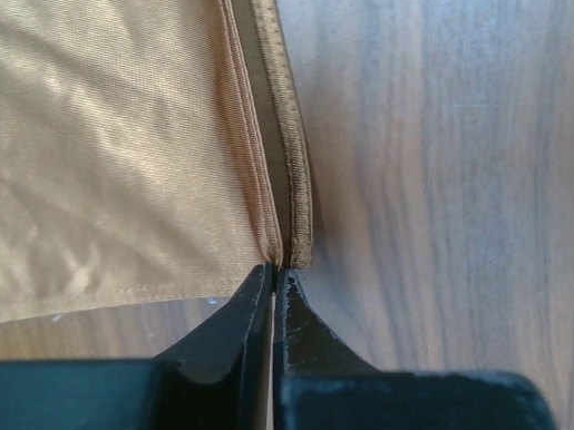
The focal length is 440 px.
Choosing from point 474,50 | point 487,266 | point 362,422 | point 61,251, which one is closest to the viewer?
point 362,422

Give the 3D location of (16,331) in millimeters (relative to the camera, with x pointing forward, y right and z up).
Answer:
(209, -128, -55)

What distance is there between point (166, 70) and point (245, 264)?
7.7 cm

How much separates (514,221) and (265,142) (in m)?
0.092

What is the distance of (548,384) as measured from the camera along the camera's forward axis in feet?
0.554

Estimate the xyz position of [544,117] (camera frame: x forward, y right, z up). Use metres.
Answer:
(0.137, 0.084, 0.032)

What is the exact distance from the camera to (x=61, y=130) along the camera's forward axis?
16.9cm

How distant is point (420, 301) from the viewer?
0.546ft

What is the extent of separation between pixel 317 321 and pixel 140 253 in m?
0.107

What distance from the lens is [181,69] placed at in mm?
152

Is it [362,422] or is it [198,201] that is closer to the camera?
[362,422]

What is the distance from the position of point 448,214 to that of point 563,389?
88 mm

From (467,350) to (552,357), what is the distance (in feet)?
0.104

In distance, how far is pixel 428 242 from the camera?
0.158 m

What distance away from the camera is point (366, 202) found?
157 millimetres

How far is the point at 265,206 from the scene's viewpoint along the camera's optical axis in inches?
6.20

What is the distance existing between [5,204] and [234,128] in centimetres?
10.8

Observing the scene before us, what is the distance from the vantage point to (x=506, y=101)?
13.7 cm

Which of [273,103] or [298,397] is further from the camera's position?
[273,103]

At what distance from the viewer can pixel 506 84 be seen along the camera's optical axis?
13.6cm

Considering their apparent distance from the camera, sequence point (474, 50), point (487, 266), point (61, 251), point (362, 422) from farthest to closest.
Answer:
point (61, 251), point (487, 266), point (474, 50), point (362, 422)

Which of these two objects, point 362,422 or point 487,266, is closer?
point 362,422

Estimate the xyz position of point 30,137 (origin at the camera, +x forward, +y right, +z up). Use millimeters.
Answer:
(172, -101, 31)
